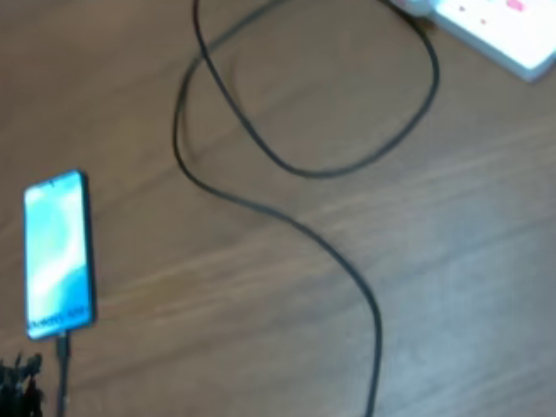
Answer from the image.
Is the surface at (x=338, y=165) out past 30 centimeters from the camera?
yes
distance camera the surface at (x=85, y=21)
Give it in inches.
25.5 inches
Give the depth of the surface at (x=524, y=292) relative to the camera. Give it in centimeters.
39.1 centimeters
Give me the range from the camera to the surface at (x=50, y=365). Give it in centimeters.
52.8 centimeters
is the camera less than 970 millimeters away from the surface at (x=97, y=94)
yes
